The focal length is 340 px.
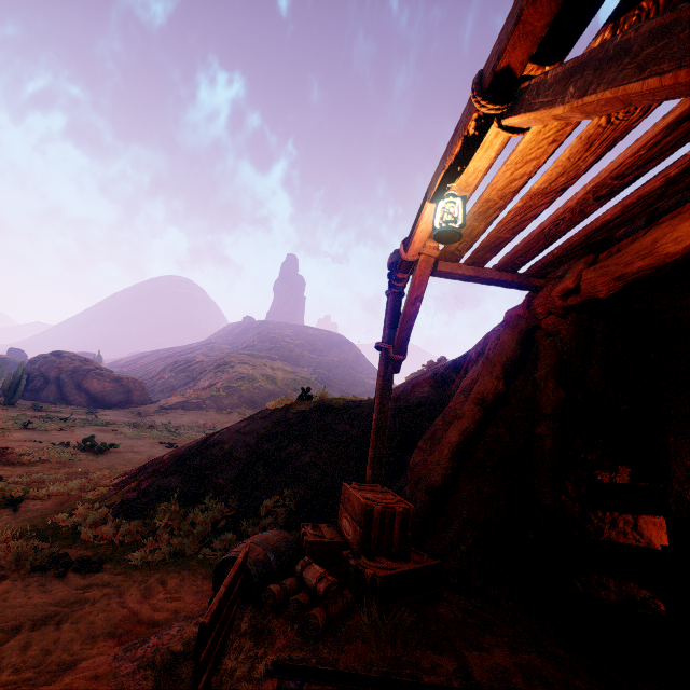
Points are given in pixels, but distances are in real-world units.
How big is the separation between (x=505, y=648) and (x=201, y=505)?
16.3 ft

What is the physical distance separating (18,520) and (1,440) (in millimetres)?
9132

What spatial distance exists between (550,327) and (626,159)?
2.68 m

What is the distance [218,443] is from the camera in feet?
25.1

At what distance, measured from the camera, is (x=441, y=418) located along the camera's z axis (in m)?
6.04

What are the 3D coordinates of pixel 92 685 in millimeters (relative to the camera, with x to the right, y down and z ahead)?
(-1972, 2654, 2691)

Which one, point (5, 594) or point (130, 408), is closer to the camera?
point (5, 594)

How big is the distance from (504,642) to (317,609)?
2.00m

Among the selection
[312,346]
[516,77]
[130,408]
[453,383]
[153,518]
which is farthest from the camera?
[312,346]

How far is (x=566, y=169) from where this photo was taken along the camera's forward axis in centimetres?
311

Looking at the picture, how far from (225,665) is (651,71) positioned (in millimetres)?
3761

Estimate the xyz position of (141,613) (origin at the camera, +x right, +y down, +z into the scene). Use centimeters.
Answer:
(-218, 288, 370)

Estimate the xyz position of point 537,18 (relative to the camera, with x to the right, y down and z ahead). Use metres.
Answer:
(0.98, -1.67, 1.76)

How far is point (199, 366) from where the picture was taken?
191 ft

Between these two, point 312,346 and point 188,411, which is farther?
point 312,346

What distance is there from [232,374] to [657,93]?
49.3 m

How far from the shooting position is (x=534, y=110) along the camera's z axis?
189cm

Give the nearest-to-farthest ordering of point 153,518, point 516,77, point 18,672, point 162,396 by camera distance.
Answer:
1. point 516,77
2. point 18,672
3. point 153,518
4. point 162,396

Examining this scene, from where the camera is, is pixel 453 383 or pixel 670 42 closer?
pixel 670 42

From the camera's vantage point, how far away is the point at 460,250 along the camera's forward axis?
477cm

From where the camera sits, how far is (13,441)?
1237 centimetres

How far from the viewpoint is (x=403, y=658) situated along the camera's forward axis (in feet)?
10.1

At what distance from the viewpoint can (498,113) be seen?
233 centimetres
